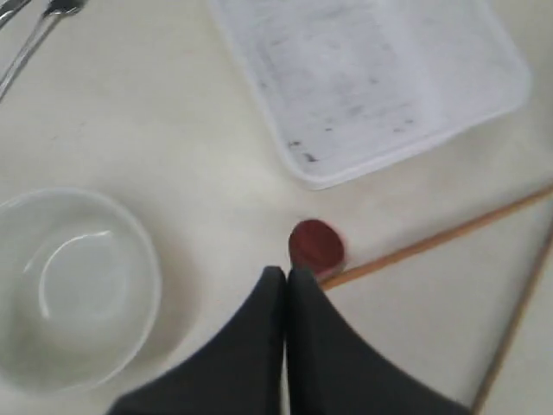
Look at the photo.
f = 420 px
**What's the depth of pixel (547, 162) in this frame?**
Approximately 0.316 m.

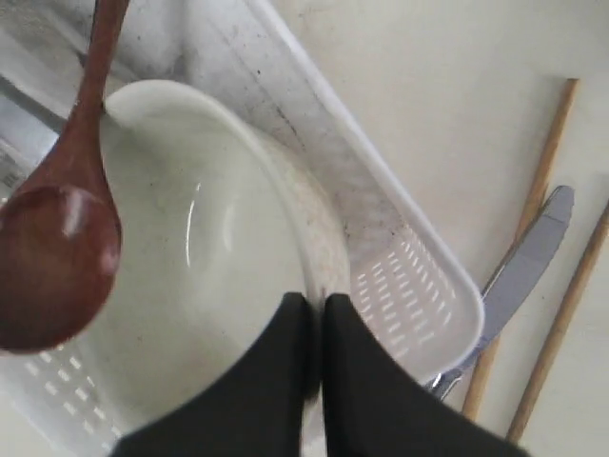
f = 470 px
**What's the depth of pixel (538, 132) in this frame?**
Approximately 0.203 m.

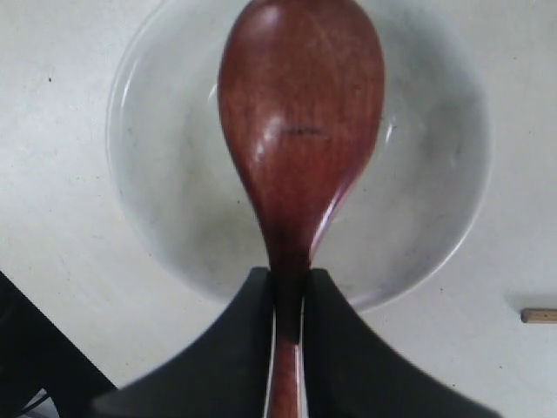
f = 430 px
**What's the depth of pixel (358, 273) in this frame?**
Approximately 0.172 m.

